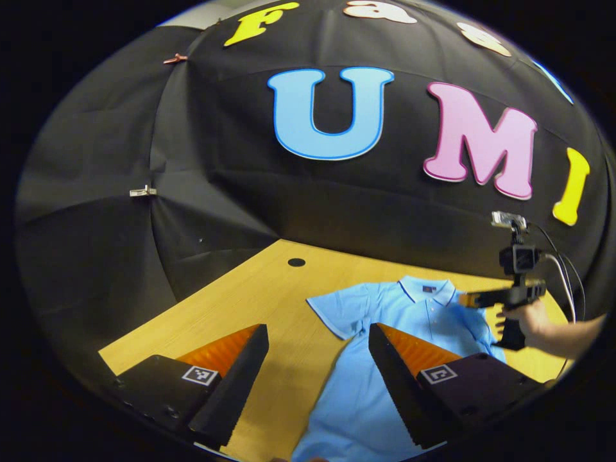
(1) Length of the straight line joining the wooden table at 242,301 and the black cloth wall at 215,166 (mm)? No need to be exact.
Solution: ~501 mm
(2) Estimate how far from the lens the wooden table at 242,301 is. Use mm. No need to be exact.
Solution: ~410 mm
(3) In three-dimensional space, how far apart are pixel 224,285 and pixel 382,212 (mm)? No need to be exact.
Solution: ~453 mm
